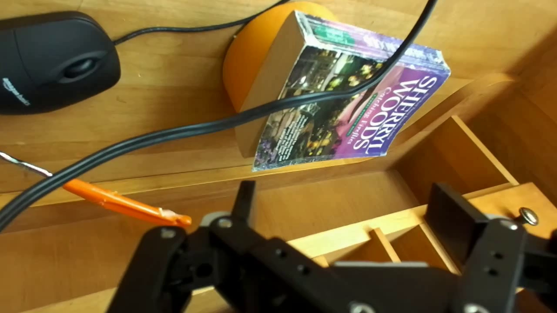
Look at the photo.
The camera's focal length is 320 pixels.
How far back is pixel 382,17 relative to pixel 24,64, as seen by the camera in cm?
12 cm
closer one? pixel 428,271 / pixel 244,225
pixel 428,271
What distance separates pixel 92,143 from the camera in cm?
28 cm
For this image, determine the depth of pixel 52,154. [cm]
27 cm
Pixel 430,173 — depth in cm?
54 cm
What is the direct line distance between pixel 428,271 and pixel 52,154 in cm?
29 cm
